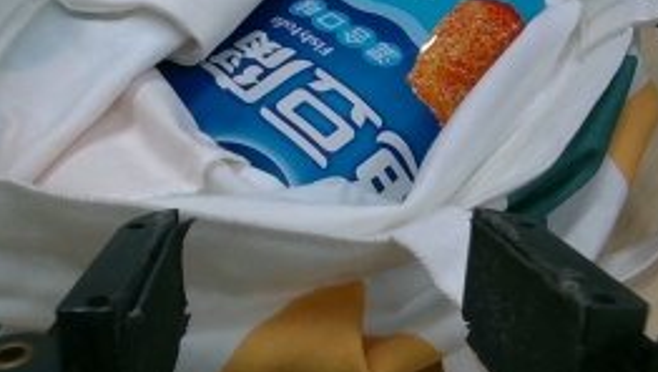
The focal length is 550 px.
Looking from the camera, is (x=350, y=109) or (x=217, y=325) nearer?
(x=217, y=325)

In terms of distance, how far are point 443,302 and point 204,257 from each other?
0.083 metres

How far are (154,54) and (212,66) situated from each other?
0.030 metres

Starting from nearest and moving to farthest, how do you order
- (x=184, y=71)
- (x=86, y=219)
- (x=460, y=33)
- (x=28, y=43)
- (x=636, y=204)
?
(x=86, y=219), (x=28, y=43), (x=184, y=71), (x=460, y=33), (x=636, y=204)

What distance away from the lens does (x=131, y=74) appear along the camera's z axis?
7.83 inches

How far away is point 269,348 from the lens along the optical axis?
146mm

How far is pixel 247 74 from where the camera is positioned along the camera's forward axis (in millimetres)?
229

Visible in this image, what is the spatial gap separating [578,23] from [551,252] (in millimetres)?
215

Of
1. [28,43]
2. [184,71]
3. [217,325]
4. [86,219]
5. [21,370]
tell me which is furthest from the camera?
[184,71]

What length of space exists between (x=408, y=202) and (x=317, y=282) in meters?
0.038

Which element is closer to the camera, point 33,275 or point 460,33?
point 33,275

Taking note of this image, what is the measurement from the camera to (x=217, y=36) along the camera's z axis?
0.225 meters

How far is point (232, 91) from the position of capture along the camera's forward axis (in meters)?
0.224

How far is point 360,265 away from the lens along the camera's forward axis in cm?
14.7

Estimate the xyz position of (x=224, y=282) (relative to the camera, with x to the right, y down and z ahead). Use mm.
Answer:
(-27, 25, 138)

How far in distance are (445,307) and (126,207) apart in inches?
4.23

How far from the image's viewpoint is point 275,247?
0.133m

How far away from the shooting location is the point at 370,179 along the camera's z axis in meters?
0.209

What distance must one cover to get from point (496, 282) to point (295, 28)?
183 millimetres

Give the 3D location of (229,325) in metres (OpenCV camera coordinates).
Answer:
(-0.027, 0.038, 0.146)

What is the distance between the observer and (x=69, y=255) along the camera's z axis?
12.6 cm

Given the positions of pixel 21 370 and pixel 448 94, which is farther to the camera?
pixel 448 94

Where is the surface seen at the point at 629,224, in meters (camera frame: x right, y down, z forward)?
(0.166, 0.022, 0.316)
